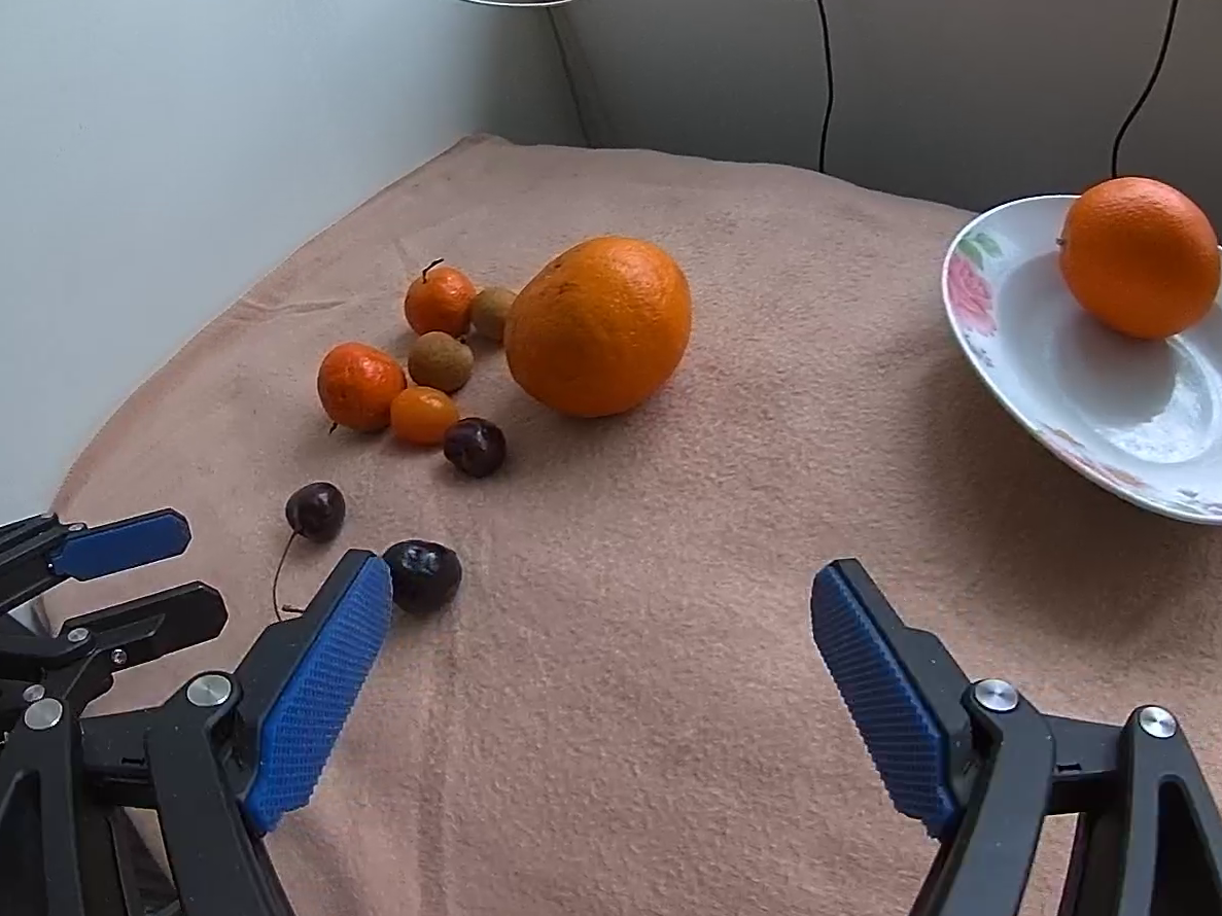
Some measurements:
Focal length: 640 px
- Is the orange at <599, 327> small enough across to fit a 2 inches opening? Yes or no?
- No.
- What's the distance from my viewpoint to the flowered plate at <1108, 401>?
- 7.1 inches.
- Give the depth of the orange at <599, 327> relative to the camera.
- 8.1 inches.
